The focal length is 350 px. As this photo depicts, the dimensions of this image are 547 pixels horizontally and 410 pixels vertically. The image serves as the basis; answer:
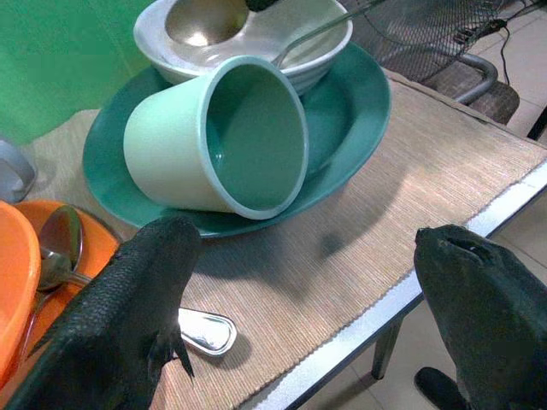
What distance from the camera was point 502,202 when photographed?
0.201 meters

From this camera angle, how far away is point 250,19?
29.7cm

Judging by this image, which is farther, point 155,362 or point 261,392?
point 261,392

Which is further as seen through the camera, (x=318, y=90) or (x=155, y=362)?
(x=318, y=90)

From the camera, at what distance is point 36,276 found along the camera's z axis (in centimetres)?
16.6

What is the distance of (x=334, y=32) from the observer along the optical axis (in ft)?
0.801

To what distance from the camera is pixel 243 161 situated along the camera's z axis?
216mm

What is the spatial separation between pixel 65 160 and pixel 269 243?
0.684ft

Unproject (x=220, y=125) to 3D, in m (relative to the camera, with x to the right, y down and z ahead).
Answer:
(-0.034, -0.051, 0.217)

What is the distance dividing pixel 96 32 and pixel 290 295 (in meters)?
0.286

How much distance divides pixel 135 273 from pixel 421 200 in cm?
18.7

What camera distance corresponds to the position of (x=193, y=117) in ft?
0.493

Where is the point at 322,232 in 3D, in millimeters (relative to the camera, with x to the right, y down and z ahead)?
(28, 15, 211)

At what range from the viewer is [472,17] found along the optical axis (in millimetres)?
620

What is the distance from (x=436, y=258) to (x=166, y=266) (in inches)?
2.57

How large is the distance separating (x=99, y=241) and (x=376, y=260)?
17.6 centimetres

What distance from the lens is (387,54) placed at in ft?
2.018

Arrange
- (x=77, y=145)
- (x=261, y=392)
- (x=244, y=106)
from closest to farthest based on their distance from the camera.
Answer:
(x=261, y=392) → (x=244, y=106) → (x=77, y=145)

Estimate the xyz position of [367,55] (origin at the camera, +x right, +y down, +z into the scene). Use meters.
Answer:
(0.067, -0.112, 0.254)

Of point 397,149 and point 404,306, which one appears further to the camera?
point 397,149

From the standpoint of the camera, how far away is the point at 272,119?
0.198 meters

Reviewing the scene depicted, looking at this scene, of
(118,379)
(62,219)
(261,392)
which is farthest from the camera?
(62,219)

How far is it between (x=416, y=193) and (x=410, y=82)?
4.45 inches
